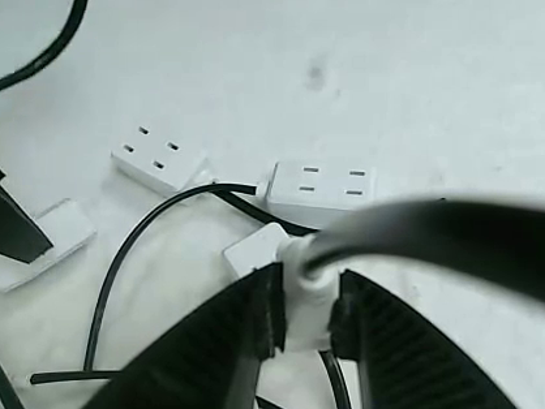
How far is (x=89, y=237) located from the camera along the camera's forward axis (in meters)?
0.296

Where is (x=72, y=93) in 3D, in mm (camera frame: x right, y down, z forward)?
(-124, -70, 380)

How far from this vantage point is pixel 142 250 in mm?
289

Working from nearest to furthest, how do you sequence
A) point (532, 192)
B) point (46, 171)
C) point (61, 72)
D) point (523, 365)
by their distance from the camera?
point (523, 365) → point (532, 192) → point (46, 171) → point (61, 72)

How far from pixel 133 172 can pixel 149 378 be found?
0.727 ft

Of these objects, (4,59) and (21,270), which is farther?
(4,59)

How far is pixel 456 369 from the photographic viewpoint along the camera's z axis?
0.101 m

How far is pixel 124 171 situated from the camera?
0.318 metres

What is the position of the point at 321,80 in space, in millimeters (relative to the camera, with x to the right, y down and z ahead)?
(28, -73, 343)

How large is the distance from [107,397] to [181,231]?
0.197 meters

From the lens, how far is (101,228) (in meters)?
0.304

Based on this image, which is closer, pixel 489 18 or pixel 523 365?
pixel 523 365

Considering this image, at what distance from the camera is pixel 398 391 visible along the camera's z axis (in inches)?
3.82

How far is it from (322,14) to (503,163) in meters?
0.167

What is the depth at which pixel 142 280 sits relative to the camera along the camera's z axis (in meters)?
0.279

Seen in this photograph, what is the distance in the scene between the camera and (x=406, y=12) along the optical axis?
14.60 inches

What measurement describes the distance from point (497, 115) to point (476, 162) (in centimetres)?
3.4

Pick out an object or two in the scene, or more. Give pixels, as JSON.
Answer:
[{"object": "white two-prong plug", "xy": [305, 298]}, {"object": "thick black cord", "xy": [535, 257]}]
